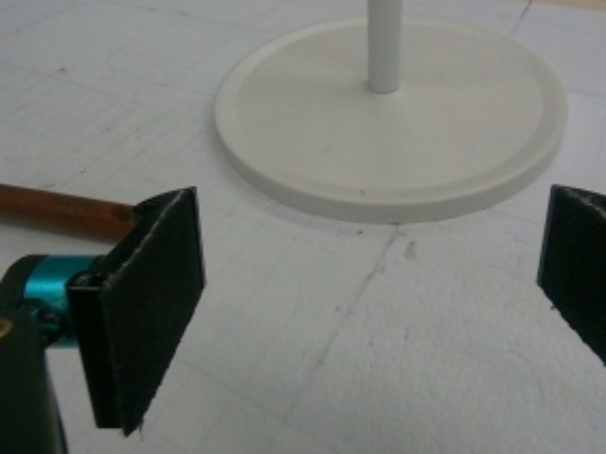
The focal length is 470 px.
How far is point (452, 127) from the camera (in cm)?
25.0
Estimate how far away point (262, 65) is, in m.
0.313
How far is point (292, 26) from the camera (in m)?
0.384
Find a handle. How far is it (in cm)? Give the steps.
Pixel: (35, 206)
Edges: (32, 225), (38, 189)
Size in the image = √((38 − 32)² + (225 − 189)²) = 36 px
Actual size ≈ 1.7 cm
Distance = focal length × actual size / size in the image = 470 × 1.7 / 36 = 22.2 cm
